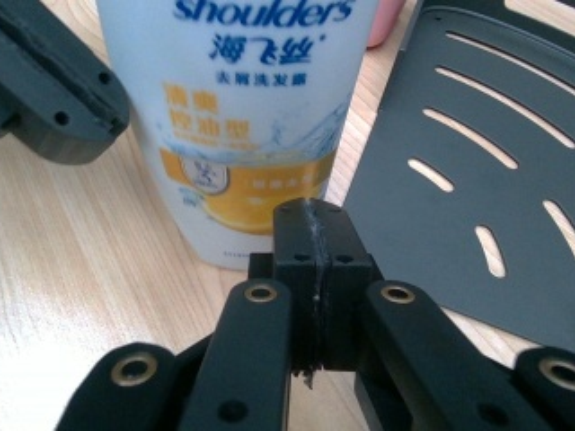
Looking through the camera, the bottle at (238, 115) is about 95 mm away.
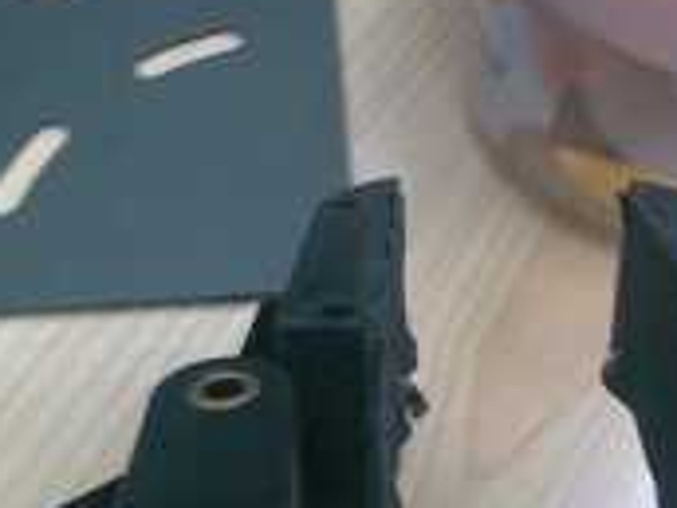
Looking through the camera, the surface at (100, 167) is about 183 mm away.
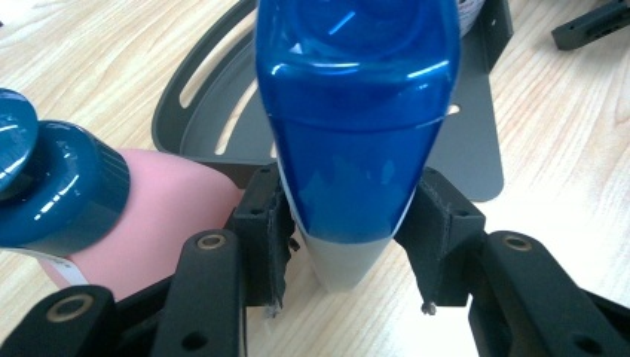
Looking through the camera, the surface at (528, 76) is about 238 mm away.
